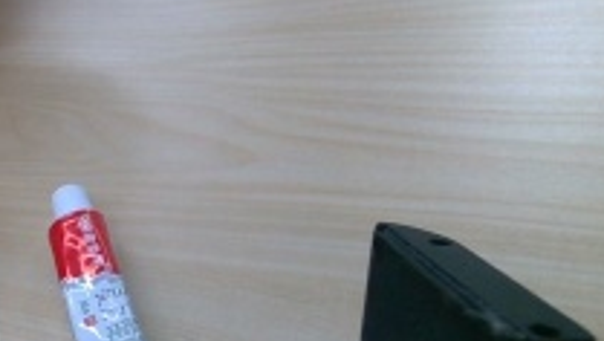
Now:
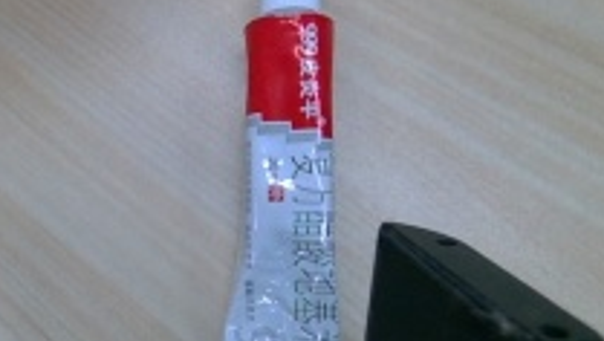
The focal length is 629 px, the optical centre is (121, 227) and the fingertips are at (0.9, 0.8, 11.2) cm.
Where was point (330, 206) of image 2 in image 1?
[133, 317]
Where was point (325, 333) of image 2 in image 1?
out of view
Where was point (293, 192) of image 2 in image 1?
[102, 315]
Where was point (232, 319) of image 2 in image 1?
out of view
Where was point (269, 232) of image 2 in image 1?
out of view
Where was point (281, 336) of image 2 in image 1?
out of view
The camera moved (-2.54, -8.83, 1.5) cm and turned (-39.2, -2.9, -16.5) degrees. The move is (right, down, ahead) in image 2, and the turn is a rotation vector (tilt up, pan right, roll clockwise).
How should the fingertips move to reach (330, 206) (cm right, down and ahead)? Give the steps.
In image 1: (133, 317)
Lens distortion: small
Without the rotation = (133, 317) rotated by (39.2, 2.9, 16.5) degrees = (211, -140)
Disparity in y = -140 - 206 = -346 px
Pixels from centre = -140 - 227 = -367 px
Depth = (focal length * move down - pixels from centre * move ahead) / disparity = (629 * (-8.83) - (-367) * 1.5) / (-346) = (-5554.07 - (-550.5)) / (-346) = -5003.57 / (-346) = 14.5 cm
Right of the camera = (x - centre x) * depth / focal length = (330 - 121) * 14.5 / 629 = 4.8 cm
Down from the camera = (y - centre y) * depth / focal length = (206 - 227) * 14.5 / 629 = -0.5 cm
Offset = (right, down, depth) - fingertips = (4.8, -0.5, 14.5) - (0.9, 0.8, 11.2) = (3.9, -1.3, 3.3) cm
Would closing now pinch that exact spot? no
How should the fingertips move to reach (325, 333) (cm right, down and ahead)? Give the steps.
In image 1: out of view, so can't triangulate
Depth ≈ 14.2 cm
Right of the camera = (x - centre x) * depth / focal length = (325 - 121) * 14.2 / 629 = 4.6 cm
Down from the camera = (y - centre y) * depth / focal length = (333 - 227) * 14.2 / 629 = 2.4 cm
Offset = (right, down, depth) - fingertips = (4.6, 2.4, 14.2) - (0.9, 0.8, 11.2) = (3.7, 1.6, 3.0) cm
Would closing now pinch that exact spot? no
